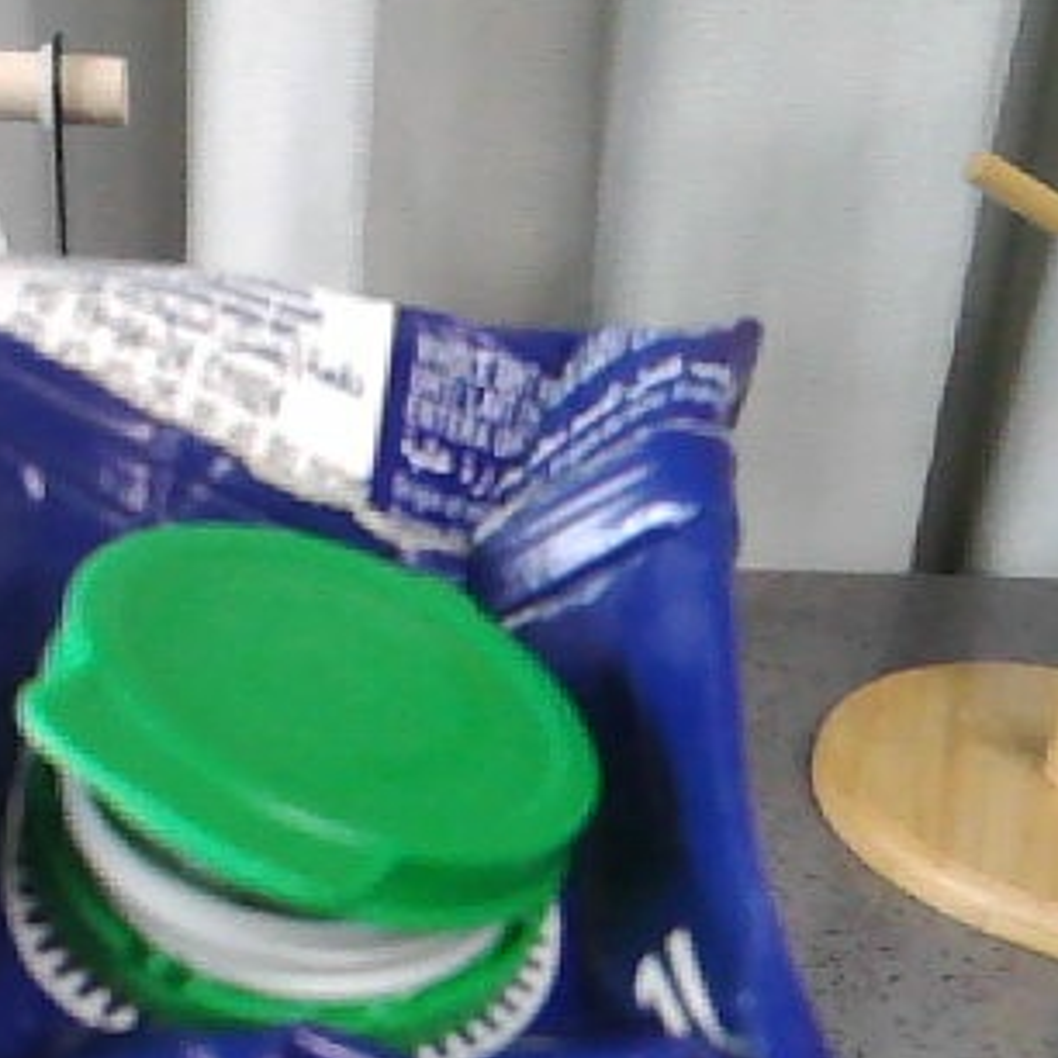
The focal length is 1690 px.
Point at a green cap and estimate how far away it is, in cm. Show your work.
Location: (288, 707)
Opposite edges: (60, 621), (575, 833)
Size in the image = √((575 − 60)² + (833 − 621)²) = 557 px
Physical size ≈ 2.6 cm
Distance = focal length × physical size / size in the image = 1690 × 2.6 / 557 = 7.9 cm
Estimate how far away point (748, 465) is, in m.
0.555
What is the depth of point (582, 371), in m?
0.099
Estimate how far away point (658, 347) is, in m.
0.095
